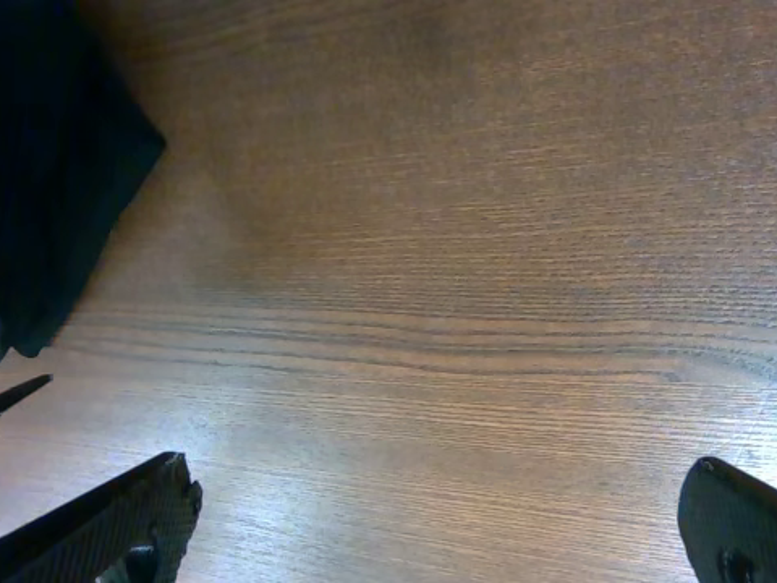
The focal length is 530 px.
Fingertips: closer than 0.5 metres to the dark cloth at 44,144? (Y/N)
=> Y.
